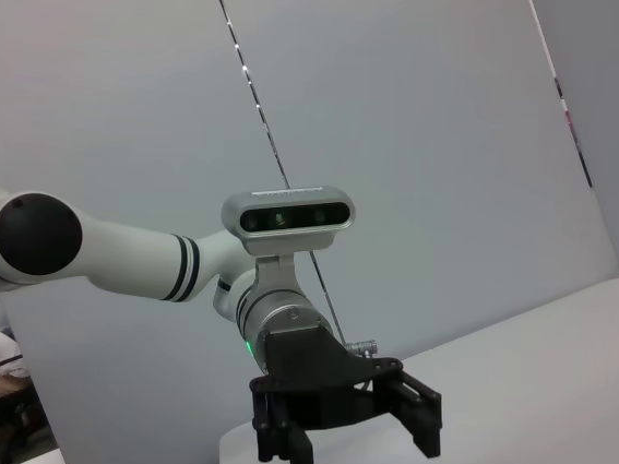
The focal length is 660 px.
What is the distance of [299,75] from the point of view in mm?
883

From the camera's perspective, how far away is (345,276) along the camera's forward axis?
91.0cm

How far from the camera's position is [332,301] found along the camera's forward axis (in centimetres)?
90.9

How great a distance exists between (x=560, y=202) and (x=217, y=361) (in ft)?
1.720

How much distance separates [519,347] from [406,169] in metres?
0.275

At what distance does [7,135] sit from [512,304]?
0.709 metres

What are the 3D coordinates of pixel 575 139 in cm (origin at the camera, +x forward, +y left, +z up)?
(93.2, -37.1, 12.9)

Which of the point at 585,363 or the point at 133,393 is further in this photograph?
the point at 133,393

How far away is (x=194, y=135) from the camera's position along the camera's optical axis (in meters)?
0.866

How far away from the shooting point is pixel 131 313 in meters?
0.864

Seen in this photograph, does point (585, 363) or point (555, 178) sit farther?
point (555, 178)

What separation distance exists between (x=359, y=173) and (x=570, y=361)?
355mm

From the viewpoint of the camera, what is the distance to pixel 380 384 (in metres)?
0.467

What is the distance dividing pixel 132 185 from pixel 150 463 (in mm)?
367

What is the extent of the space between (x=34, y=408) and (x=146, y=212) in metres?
3.449

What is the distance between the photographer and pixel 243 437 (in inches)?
32.87

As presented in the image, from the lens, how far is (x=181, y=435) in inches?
34.70

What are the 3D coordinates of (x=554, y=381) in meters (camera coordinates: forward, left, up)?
(0.690, -0.251, -0.154)

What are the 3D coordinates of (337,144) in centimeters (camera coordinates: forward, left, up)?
(89.7, -3.9, 11.9)

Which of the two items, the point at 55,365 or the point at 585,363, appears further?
the point at 55,365

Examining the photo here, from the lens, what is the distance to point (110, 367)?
0.863m
